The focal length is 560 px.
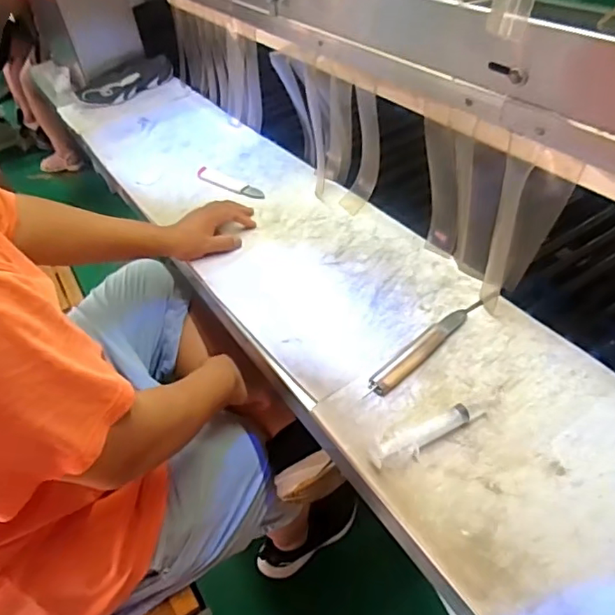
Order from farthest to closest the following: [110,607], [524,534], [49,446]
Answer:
1. [110,607]
2. [524,534]
3. [49,446]

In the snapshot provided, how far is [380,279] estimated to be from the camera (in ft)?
2.608

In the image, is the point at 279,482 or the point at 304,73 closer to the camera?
the point at 279,482

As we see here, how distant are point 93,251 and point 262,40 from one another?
1.640ft

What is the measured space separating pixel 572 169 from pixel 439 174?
0.217 m

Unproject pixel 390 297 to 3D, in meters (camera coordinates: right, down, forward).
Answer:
(0.113, -0.014, 0.766)

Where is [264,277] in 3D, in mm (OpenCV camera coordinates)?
(-64, -44, 832)

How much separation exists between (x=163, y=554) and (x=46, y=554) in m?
0.143

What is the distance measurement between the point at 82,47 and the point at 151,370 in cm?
99.1

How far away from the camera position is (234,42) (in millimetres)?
1117

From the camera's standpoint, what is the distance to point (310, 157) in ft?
3.532

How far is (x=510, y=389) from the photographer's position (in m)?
0.630

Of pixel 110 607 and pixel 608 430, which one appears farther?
pixel 110 607

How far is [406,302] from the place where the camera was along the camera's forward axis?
29.68 inches

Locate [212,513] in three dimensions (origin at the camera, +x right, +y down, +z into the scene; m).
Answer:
(-0.129, 0.279, 0.751)

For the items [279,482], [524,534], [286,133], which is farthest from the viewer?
[286,133]

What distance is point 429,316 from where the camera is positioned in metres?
0.731

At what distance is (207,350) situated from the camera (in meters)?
0.913

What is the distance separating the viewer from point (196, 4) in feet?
4.071

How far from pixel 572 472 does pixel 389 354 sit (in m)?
0.232

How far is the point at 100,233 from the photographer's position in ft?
2.782

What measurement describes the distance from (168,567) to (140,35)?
134.7cm

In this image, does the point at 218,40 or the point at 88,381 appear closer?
the point at 88,381
